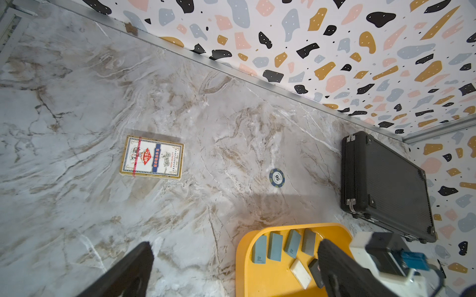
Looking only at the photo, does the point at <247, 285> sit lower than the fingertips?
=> yes
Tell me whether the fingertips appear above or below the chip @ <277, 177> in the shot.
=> below
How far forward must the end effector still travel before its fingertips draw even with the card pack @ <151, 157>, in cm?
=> 17.6
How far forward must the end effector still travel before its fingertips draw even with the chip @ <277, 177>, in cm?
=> 24.7
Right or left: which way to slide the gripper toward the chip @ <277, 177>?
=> right
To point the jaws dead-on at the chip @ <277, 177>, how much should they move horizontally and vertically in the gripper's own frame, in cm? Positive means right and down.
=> 9.3, 12.3
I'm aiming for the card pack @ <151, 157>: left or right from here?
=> left
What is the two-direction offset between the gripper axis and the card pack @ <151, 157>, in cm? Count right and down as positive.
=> -13.5, 3.8
